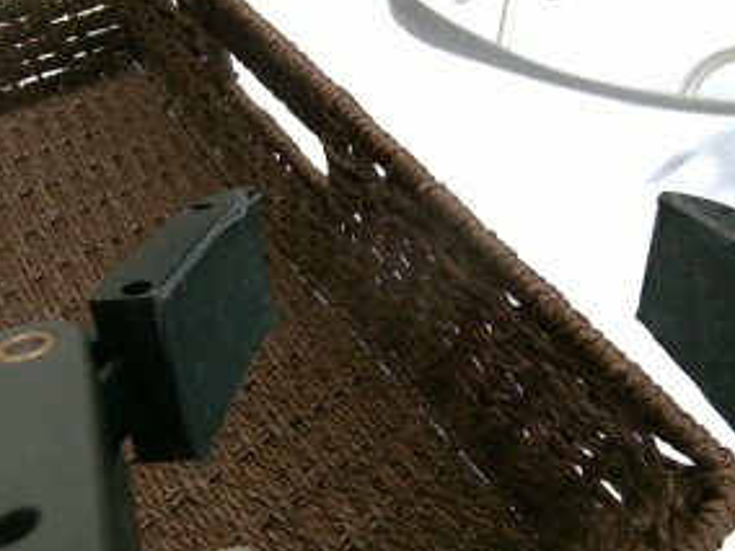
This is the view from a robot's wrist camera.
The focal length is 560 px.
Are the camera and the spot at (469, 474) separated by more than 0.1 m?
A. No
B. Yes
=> B.
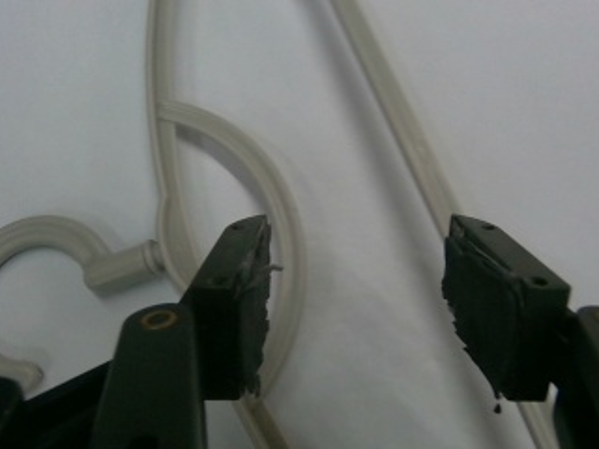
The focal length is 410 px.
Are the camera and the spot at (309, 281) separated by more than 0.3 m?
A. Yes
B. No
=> B.
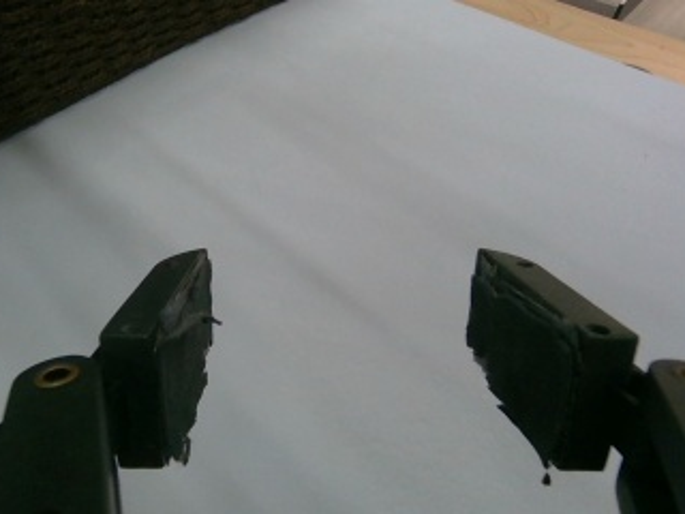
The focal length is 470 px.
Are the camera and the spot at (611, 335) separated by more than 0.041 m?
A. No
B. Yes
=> B.
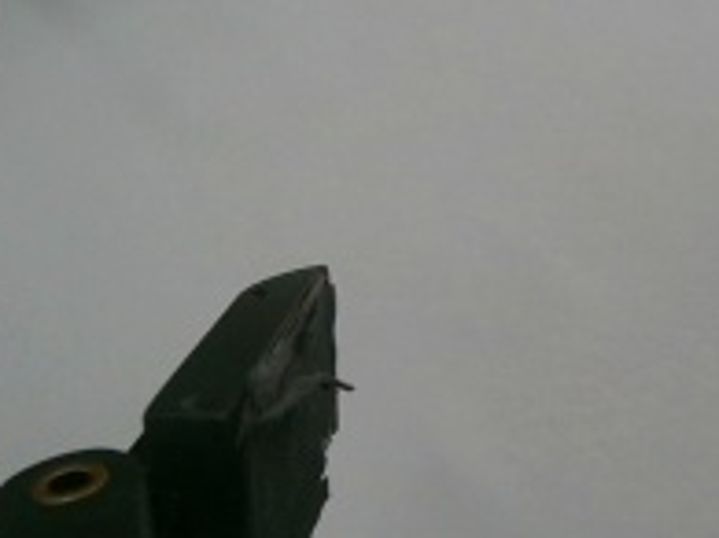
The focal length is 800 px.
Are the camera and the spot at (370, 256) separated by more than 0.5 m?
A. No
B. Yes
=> A.
